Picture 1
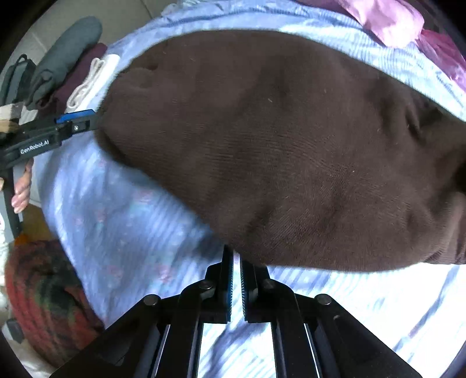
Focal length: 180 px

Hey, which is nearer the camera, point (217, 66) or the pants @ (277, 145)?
pants @ (277, 145)
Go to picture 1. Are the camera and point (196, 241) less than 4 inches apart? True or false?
False.
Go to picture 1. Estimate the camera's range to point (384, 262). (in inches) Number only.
3.5
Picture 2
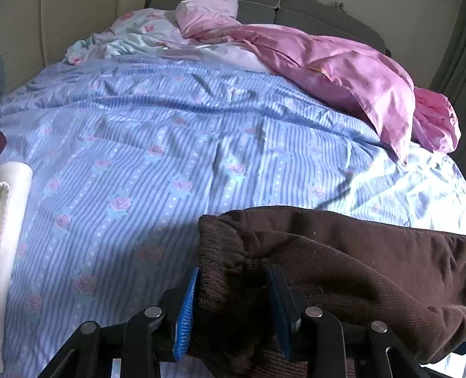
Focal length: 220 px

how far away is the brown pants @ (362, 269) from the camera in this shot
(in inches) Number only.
4.7
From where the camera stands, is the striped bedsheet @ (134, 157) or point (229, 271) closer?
point (229, 271)
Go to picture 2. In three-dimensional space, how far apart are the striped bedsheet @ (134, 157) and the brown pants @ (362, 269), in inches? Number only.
10.1
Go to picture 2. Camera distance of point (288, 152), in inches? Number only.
11.5
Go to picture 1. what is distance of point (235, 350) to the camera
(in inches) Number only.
4.2
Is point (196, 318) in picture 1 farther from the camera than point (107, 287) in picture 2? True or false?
False.
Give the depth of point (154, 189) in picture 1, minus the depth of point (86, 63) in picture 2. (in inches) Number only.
-12.7
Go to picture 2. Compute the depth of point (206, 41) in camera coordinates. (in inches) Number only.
21.1
